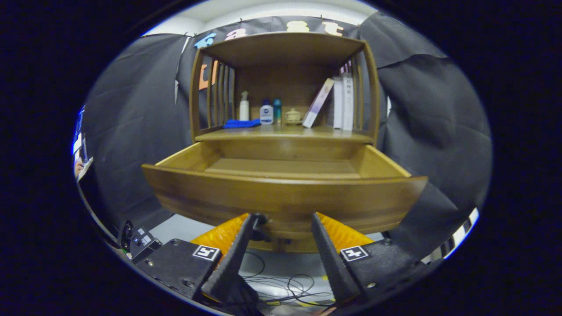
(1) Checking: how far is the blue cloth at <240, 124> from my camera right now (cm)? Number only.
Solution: 54.4
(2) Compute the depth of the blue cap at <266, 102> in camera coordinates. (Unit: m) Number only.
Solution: 0.592
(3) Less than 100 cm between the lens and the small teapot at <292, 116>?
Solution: yes
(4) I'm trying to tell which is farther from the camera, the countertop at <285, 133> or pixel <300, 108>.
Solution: pixel <300, 108>
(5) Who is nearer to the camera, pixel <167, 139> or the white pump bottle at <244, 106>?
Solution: white pump bottle at <244, 106>
